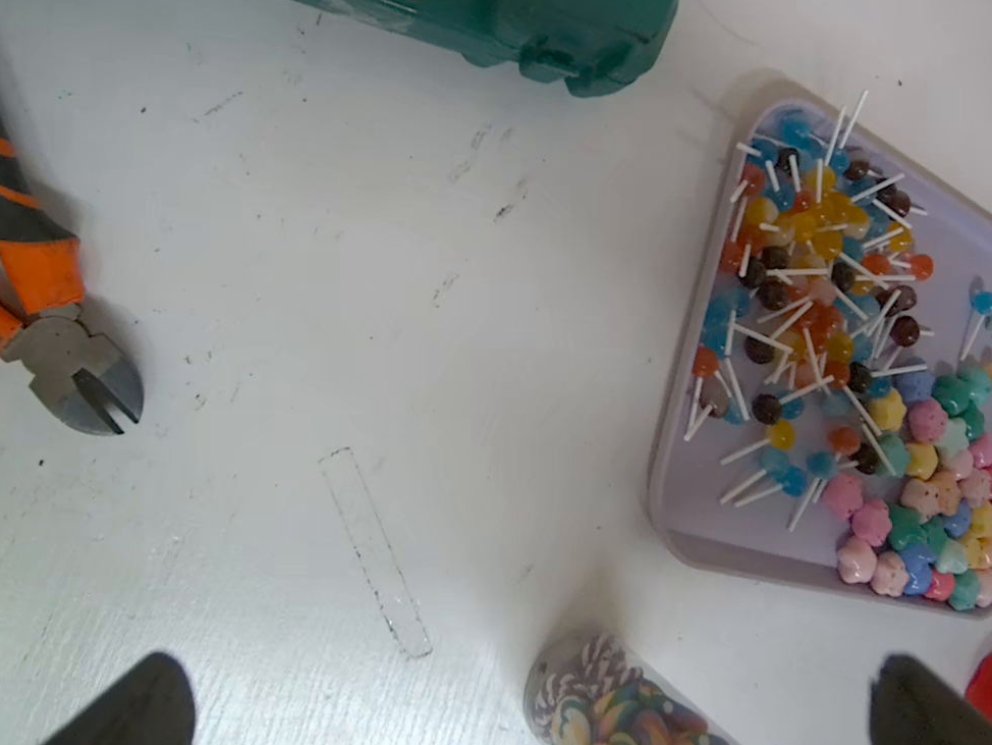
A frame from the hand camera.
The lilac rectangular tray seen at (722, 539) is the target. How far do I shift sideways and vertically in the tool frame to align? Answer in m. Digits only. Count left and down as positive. [-0.096, 0.168]
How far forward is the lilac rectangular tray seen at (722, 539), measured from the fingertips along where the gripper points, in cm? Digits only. 19.8
